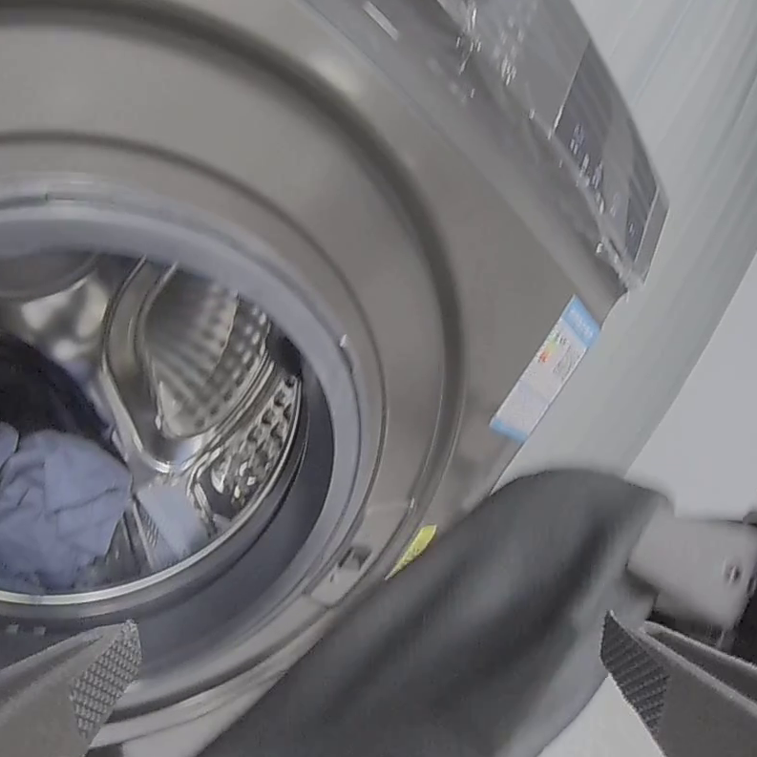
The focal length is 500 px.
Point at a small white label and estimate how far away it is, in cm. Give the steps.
Location: (574, 331)
Opposite edges: (506, 435), (588, 312)
Apparent size = √((588 − 506)² + (435 − 312)²) = 148 px
Real size ≈ 11.4 cm
Depth = focal length × real size ÷ apparent size = 500 × 11.4 ÷ 148 = 38.5 cm
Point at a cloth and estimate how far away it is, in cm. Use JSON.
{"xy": [8, 510], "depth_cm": 36.7}
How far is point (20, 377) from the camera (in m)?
0.442
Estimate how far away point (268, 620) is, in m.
0.338
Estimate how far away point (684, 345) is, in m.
2.013
